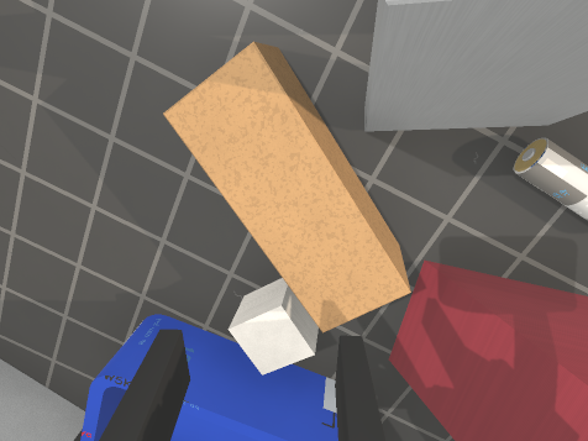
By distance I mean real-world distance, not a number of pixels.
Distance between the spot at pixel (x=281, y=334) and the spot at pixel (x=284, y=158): 0.109 meters
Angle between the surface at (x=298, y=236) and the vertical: 90°
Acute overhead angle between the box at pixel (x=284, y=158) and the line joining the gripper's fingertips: 55°
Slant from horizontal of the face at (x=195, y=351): 90°
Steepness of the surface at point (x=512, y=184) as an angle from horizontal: 0°
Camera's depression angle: 68°
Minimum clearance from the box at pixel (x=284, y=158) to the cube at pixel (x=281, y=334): 0.019 meters
